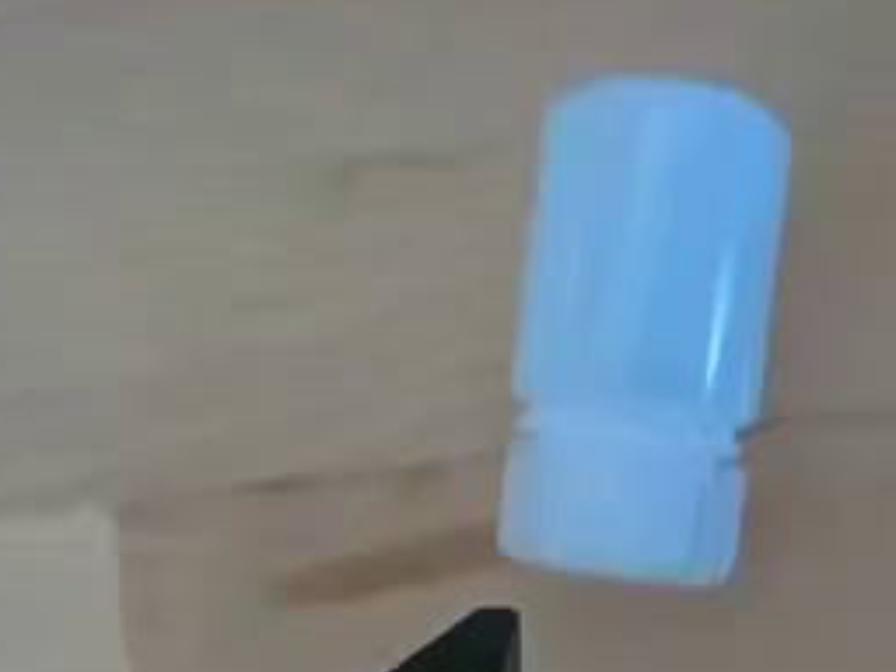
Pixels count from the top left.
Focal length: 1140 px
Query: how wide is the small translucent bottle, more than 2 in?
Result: no
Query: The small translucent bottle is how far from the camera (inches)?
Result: 5.8 in
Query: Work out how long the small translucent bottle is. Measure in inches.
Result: 2.5 in
